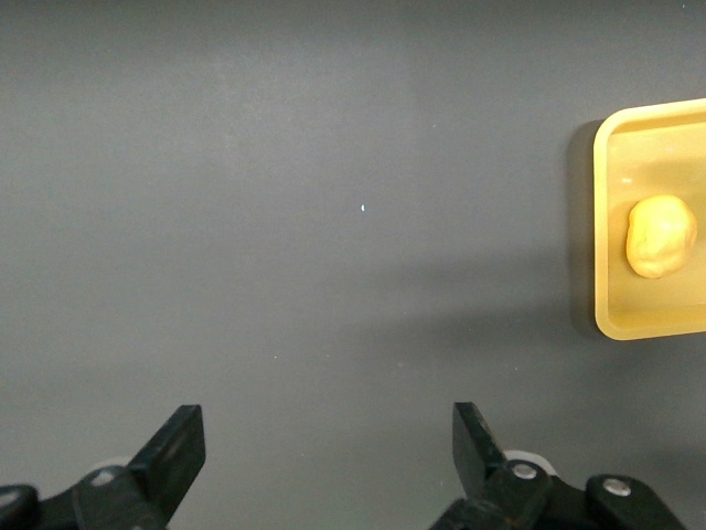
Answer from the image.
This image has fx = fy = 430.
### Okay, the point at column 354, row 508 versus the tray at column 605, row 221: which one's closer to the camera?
tray at column 605, row 221

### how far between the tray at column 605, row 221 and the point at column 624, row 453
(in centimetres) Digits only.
32.6

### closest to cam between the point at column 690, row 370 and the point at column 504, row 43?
point at column 504, row 43

